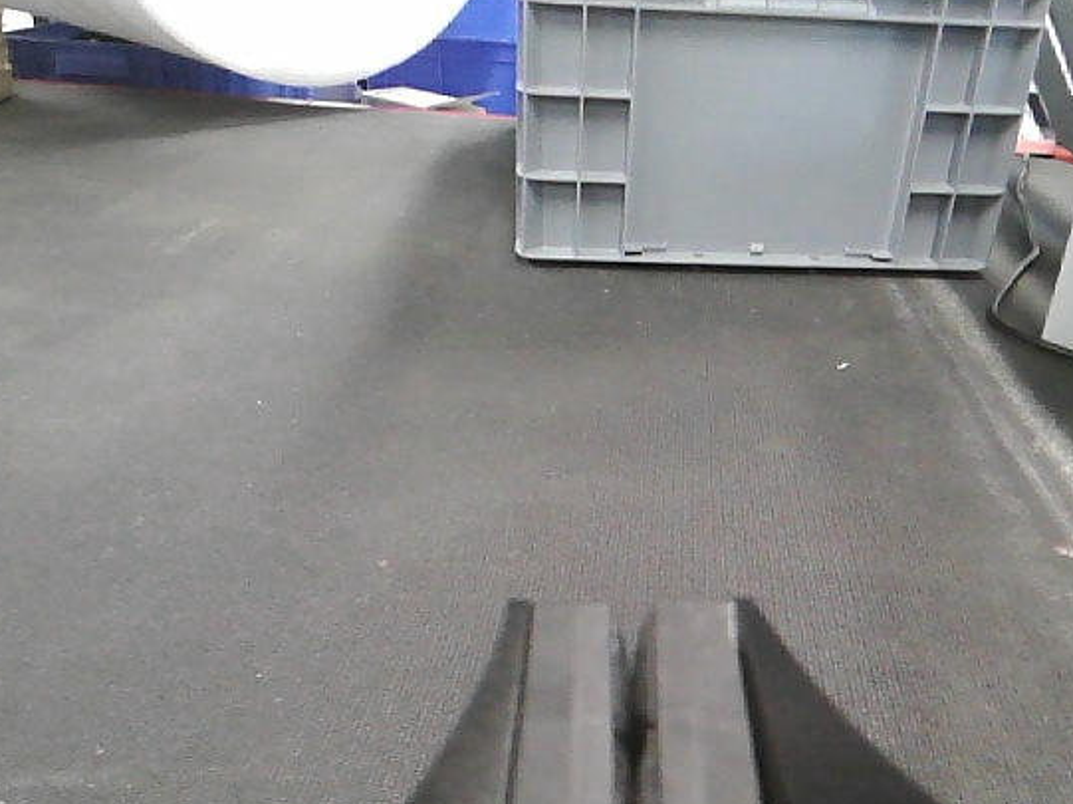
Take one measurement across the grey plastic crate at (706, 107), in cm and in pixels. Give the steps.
True size ≈ 37.8 cm
Endpoints: (521, 104), (1020, 113)
Size in the image = √((1020 - 521)² + (113 - 104)²) = 499 px
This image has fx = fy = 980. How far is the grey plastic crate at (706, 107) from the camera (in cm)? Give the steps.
Distance = focal length · true size / size in the image = 980 · 37.8 / 499 = 74.2 cm
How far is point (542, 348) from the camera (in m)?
0.65
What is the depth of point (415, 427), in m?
0.54
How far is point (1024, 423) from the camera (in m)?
0.58
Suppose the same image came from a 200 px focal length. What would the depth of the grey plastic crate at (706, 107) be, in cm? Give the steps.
Distance = focal length · true size / size in the image = 200 · 37.8 / 499 = 15.2 cm
